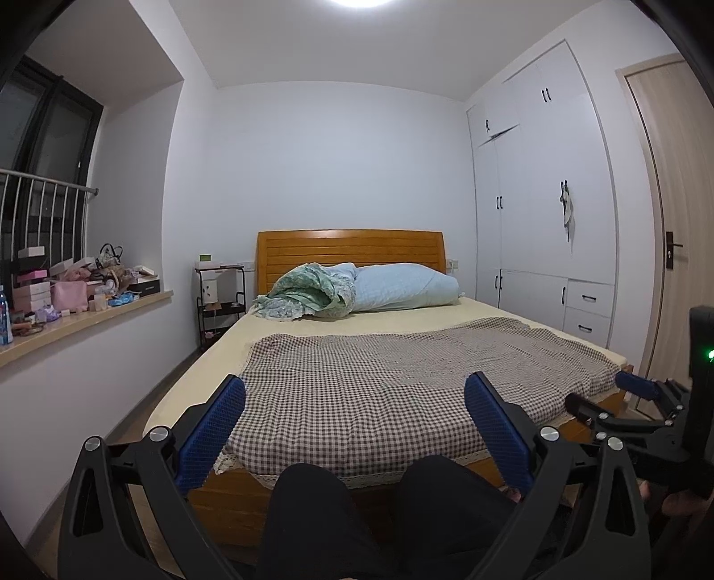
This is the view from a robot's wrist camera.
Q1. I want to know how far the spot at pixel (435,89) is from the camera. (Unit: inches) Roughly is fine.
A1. 92 in

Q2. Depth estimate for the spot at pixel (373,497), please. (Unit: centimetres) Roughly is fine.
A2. 50 cm

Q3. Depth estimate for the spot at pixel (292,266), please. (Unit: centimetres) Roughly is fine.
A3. 238 cm

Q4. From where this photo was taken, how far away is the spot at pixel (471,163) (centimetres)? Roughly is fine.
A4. 263 cm

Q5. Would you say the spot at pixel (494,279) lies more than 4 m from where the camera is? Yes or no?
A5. no

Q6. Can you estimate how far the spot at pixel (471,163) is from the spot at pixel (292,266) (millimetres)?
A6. 2240 mm

